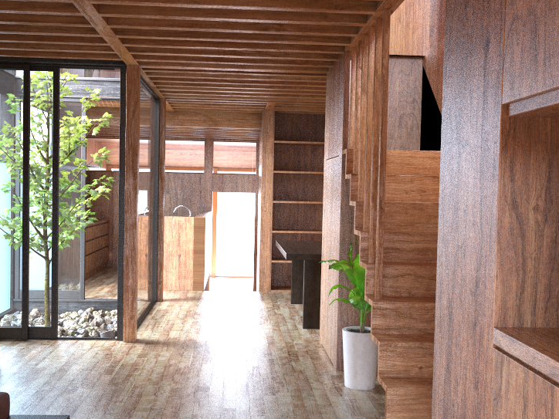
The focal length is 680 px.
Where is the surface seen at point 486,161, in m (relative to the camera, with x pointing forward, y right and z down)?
(2.07, 0.62, -0.14)

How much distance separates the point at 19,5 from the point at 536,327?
3.34m

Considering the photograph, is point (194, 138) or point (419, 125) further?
point (194, 138)

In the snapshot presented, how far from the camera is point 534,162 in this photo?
1975 mm

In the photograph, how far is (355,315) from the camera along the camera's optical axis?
493 centimetres

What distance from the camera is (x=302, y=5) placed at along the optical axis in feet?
12.4

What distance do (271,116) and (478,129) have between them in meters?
6.58

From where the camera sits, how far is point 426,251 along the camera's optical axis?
4125mm

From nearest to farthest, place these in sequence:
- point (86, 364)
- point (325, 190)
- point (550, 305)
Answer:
point (550, 305) < point (86, 364) < point (325, 190)

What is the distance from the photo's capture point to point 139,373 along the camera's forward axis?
4729mm

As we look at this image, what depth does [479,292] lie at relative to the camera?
2094mm

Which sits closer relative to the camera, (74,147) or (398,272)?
(398,272)

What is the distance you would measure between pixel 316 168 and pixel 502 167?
7.11 meters

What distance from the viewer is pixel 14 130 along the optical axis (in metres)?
5.61

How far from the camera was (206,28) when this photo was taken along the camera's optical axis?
14.1 ft

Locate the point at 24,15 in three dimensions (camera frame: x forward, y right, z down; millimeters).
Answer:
(4221, -1570, -1196)

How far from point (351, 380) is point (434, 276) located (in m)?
1.01

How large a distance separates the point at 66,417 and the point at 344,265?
6.28 feet

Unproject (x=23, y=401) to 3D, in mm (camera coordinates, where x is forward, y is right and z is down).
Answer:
(4057, -1527, 1147)

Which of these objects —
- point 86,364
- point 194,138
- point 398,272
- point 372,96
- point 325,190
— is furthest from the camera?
point 194,138

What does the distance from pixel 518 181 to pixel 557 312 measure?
401 mm

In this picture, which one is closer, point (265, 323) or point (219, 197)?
point (265, 323)

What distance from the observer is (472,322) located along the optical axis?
216cm
